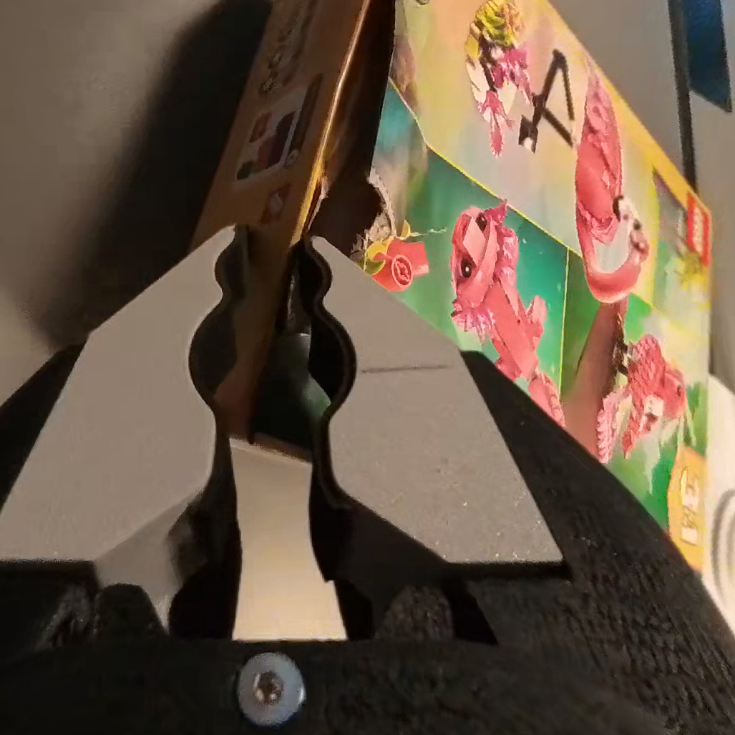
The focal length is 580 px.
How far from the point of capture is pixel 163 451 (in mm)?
76

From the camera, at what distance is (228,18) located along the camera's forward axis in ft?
0.661

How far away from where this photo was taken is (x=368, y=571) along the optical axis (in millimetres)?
77

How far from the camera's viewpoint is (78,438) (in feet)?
0.250

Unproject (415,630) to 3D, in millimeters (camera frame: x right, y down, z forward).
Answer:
(4, 26, 63)

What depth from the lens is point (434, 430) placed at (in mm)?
85

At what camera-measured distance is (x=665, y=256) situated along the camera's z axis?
29.2 centimetres

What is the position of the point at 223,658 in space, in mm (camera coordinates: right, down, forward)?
(-14, 26, 55)

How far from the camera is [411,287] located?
15.8 centimetres

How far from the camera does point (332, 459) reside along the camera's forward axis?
0.259 ft

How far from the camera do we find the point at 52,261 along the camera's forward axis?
16.0cm
